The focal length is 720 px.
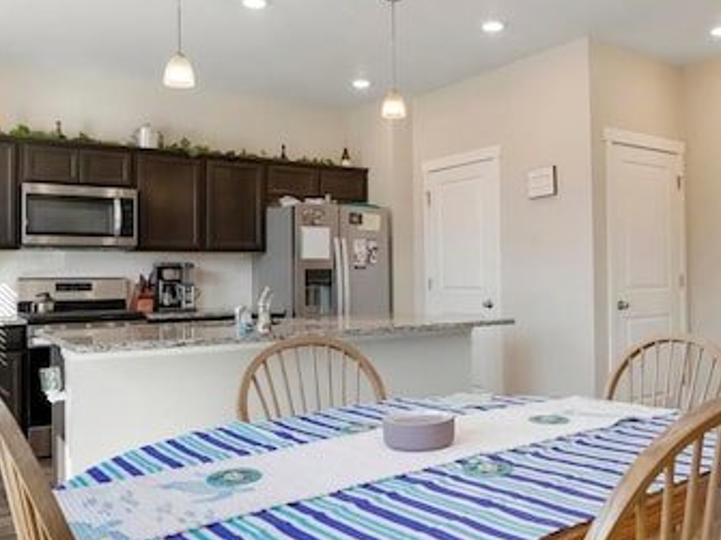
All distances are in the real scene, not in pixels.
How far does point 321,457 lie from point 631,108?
3996 millimetres

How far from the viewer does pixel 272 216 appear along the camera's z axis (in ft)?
18.8

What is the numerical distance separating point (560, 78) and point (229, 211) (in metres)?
2.67

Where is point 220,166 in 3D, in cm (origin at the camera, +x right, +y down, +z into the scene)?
(-107, -79, 567)

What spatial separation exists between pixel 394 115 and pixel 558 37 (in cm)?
146

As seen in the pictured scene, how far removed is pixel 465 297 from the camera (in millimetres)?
5440

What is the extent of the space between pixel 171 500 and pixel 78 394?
166 centimetres

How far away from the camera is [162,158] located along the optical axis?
544 centimetres

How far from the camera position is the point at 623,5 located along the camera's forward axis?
156 inches

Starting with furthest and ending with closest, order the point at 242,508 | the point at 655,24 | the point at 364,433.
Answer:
the point at 655,24, the point at 364,433, the point at 242,508

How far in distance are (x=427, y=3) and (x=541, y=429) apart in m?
2.95

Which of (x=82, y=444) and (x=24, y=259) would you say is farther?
(x=24, y=259)

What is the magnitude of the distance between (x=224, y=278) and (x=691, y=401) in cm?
442

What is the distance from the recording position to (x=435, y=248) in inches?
225

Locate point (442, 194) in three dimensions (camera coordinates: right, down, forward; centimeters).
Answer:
(65, -59, 565)

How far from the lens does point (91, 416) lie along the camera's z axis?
9.19 feet

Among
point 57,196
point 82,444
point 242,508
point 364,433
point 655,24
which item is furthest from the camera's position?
point 57,196

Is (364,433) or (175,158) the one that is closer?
(364,433)

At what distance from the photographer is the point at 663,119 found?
4.92m

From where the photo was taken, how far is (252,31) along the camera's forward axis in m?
4.49

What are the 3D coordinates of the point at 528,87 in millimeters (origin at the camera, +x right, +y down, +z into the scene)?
(1158, -1251, 4885)

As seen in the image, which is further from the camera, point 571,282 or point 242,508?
point 571,282

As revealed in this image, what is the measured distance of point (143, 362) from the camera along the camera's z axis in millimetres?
2906
